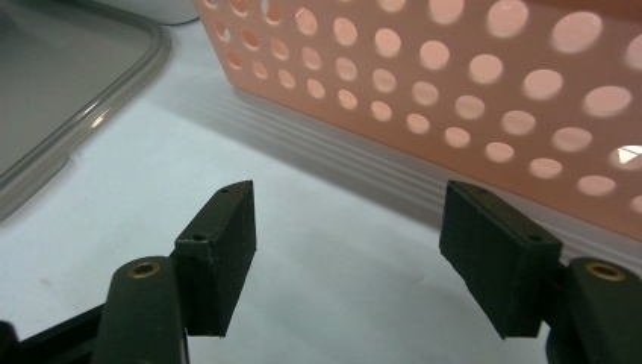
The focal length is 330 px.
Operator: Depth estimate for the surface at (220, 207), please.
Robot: 0.082 m
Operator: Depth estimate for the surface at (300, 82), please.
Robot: 0.141 m
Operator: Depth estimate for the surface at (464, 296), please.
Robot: 0.114 m
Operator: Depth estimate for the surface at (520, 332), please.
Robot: 0.071 m
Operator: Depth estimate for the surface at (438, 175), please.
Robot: 0.140 m
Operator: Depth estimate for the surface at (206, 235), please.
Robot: 0.068 m
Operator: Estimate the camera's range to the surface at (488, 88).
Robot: 0.096 m
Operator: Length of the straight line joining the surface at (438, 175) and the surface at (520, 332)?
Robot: 0.078 m
